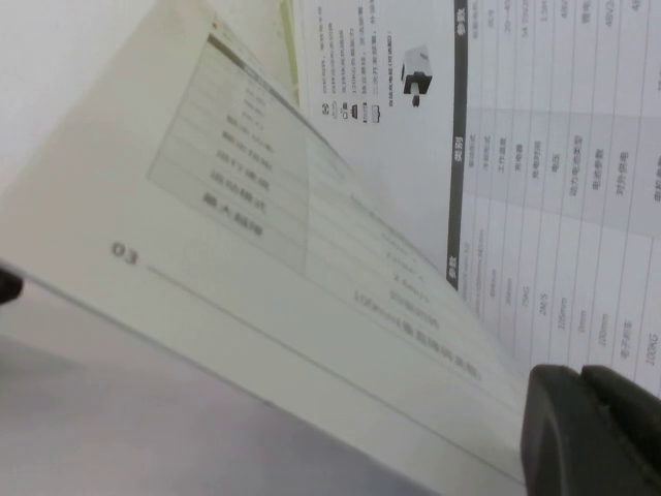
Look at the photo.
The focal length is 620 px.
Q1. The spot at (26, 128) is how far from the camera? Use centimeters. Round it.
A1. 30 centimeters

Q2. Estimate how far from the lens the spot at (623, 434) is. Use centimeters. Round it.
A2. 8 centimeters

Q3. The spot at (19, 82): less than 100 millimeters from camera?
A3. no

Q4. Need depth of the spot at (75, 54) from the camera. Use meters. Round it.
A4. 0.32 meters

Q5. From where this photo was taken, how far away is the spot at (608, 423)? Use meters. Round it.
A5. 0.08 meters

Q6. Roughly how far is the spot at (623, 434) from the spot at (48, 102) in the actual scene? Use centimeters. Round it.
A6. 30 centimeters

